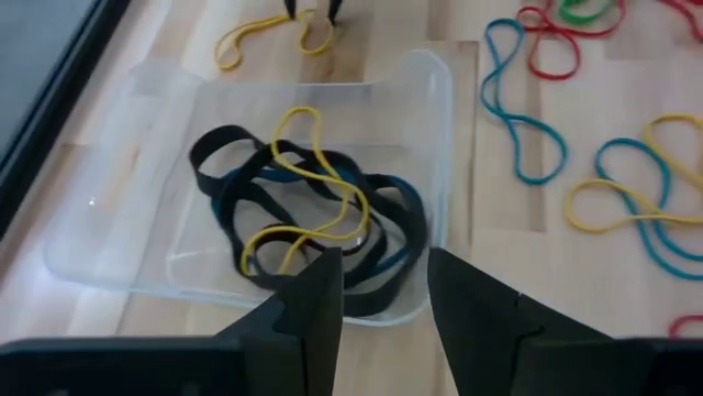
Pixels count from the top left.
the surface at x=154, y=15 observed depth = 364mm
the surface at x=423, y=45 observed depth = 288mm
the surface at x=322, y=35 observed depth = 312mm
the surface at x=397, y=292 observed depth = 196mm
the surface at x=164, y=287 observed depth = 245mm
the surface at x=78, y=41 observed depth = 341mm
